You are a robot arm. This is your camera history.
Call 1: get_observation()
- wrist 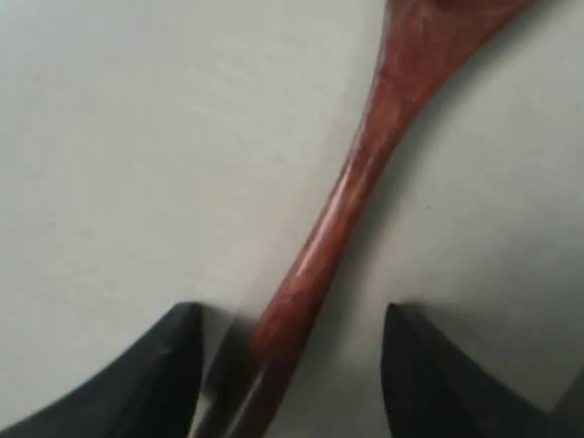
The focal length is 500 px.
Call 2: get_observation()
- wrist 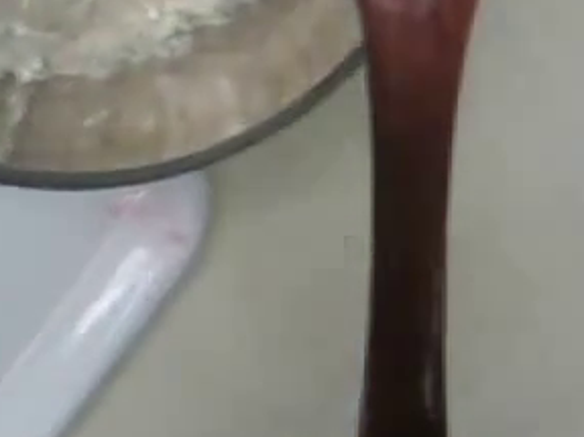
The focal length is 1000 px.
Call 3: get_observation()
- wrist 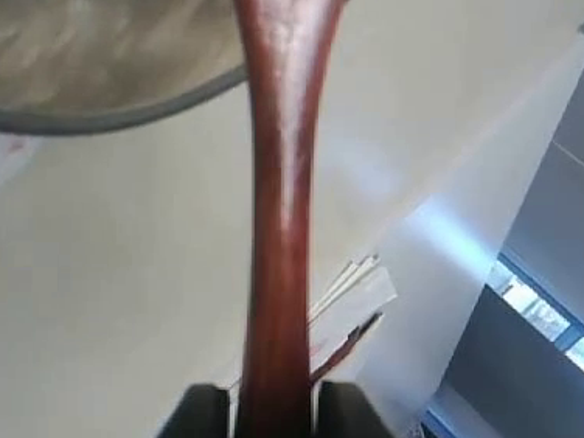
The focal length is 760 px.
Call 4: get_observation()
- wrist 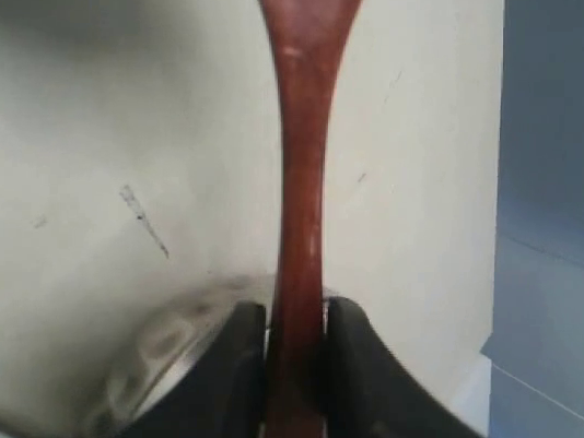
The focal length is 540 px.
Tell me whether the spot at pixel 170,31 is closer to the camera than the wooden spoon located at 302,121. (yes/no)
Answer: no
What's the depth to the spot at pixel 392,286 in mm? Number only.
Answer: 403
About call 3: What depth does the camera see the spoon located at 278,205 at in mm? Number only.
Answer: 98
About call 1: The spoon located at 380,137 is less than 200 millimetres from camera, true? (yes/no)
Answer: yes
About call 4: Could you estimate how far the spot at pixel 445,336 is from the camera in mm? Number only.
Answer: 546
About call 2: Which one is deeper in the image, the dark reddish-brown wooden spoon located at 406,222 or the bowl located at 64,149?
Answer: bowl
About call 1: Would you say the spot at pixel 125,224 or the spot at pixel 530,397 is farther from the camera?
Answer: spot at pixel 530,397
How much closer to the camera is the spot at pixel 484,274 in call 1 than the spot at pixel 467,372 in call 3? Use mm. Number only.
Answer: 2698
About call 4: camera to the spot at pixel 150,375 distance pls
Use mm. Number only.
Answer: 178
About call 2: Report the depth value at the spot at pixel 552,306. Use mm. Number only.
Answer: 404
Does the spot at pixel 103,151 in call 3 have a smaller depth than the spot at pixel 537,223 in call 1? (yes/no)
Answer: no
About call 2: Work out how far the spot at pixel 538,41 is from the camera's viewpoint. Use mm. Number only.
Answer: 320
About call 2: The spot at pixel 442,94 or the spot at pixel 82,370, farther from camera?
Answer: spot at pixel 82,370
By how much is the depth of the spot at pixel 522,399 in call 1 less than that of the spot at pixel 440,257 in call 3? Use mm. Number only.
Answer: 652
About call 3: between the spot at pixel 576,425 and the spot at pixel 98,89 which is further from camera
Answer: spot at pixel 576,425
